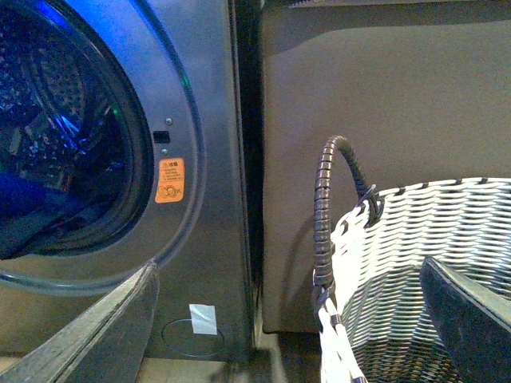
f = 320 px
Input: how much further forward from the gripper tips to the dark looped handle
Output: Roughly 71 mm.
Input: Sideways, where's the woven basket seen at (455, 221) compared to the fingertips?
Output: 224 mm to the right.
Input: What lateral offset do the fingertips have to make up to be aligned with the dark looped handle?
Output: 34 mm to the right.
Input: The dark looped handle relative to the end effector axis, up/down, as seen from the wrist camera?
Output: 73 mm down.
